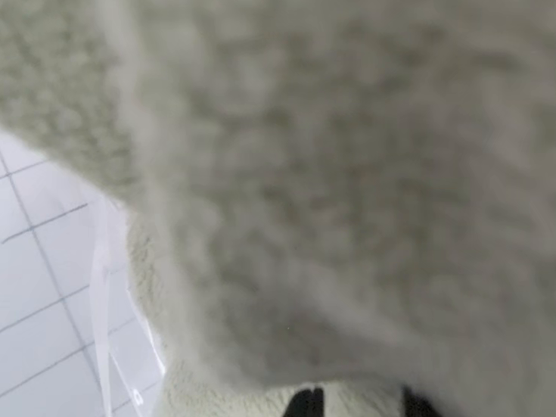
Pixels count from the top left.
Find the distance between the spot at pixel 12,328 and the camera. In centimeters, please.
Looks like 65.0 centimeters.
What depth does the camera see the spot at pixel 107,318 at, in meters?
I'd say 0.681 meters.
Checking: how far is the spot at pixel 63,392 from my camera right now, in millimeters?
Approximately 679 millimeters.
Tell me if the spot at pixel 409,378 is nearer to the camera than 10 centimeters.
yep
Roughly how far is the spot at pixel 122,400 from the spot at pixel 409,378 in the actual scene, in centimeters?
Approximately 67.8 centimeters.
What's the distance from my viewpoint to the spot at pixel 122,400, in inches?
Looks like 27.7 inches.
